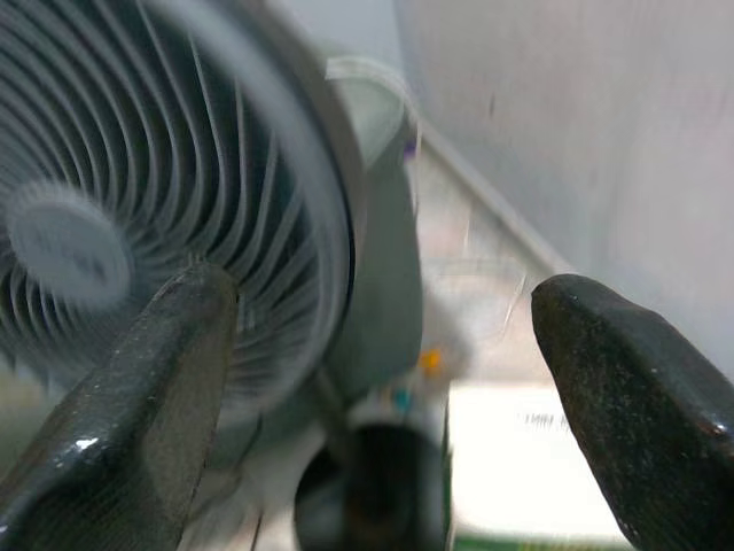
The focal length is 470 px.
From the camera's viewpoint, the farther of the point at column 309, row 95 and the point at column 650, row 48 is the point at column 650, row 48.
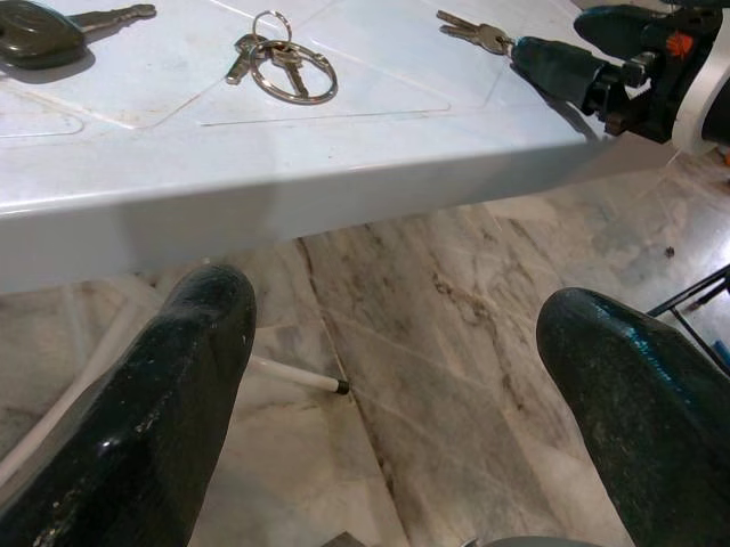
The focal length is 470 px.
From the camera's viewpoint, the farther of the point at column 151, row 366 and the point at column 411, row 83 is the point at column 411, row 83.
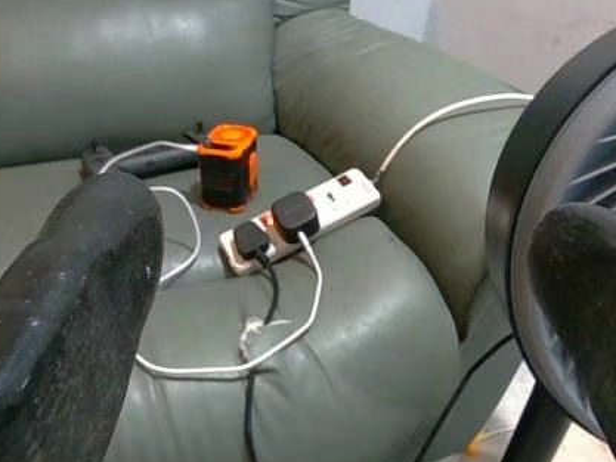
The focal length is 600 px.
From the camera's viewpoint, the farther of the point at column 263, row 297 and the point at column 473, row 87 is the point at column 473, row 87.
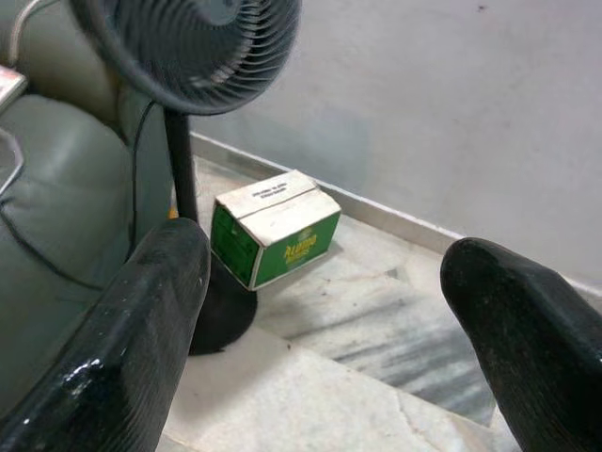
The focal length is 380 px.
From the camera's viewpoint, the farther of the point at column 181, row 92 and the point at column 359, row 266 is the point at column 359, row 266.
